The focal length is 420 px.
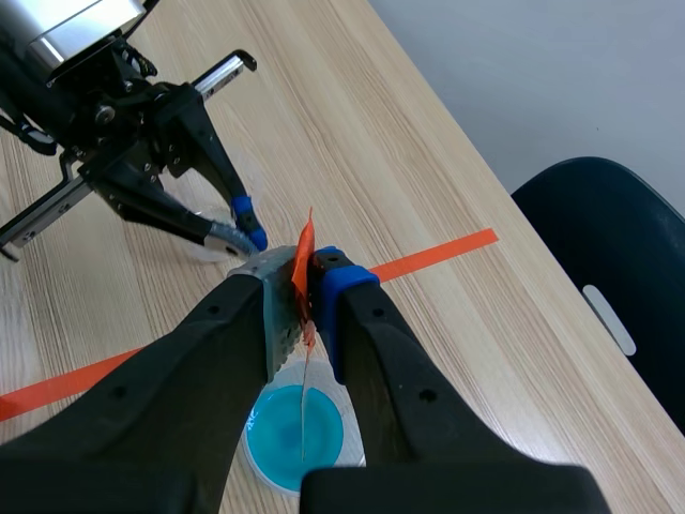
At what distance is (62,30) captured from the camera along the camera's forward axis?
5.85 inches

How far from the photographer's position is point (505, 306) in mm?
496

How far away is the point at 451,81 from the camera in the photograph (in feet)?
3.188

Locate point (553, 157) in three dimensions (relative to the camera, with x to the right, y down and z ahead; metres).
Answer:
(0.542, -0.256, 1.101)

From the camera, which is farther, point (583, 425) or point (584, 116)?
point (584, 116)

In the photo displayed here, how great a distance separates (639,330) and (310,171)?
0.488m

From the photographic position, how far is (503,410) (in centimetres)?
43.3

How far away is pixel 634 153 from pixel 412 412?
1237 millimetres

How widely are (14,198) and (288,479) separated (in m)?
0.379

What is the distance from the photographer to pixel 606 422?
0.455 metres

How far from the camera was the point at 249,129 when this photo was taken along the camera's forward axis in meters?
0.530

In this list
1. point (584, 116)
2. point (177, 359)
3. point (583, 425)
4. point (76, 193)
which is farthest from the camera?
point (584, 116)

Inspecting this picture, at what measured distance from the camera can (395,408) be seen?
2.53 inches

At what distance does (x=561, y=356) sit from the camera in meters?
0.483

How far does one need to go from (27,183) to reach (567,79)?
997 mm

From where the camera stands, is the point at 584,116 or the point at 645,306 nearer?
the point at 645,306

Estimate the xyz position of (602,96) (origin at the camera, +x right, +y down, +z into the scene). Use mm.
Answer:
(567, -353, 927)

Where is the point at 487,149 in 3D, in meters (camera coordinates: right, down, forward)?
(0.371, -0.281, 1.118)

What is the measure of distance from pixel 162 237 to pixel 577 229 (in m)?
0.547

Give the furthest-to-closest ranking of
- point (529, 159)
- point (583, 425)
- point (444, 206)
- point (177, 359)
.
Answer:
point (529, 159)
point (444, 206)
point (583, 425)
point (177, 359)

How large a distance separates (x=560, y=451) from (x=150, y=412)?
475 millimetres

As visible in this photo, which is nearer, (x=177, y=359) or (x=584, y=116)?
(x=177, y=359)

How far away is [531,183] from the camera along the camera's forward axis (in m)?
0.623
